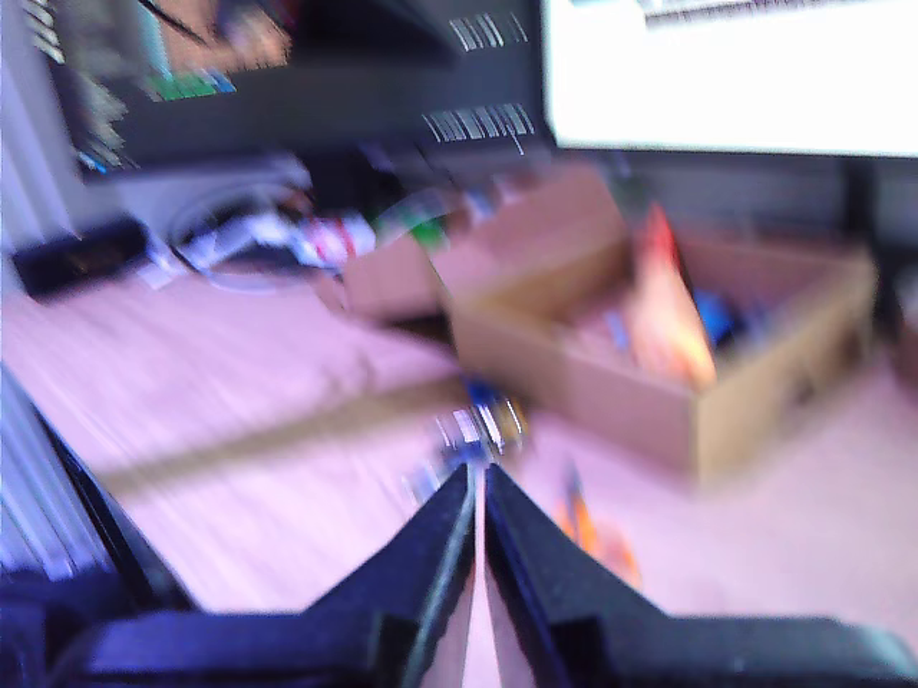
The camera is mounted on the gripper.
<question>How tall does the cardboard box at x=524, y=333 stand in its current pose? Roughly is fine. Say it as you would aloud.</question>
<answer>Seven centimetres.</answer>
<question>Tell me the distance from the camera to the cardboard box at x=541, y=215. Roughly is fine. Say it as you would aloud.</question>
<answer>Sixty-five centimetres.</answer>
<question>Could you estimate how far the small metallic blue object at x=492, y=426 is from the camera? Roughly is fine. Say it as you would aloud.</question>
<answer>Forty-two centimetres.</answer>
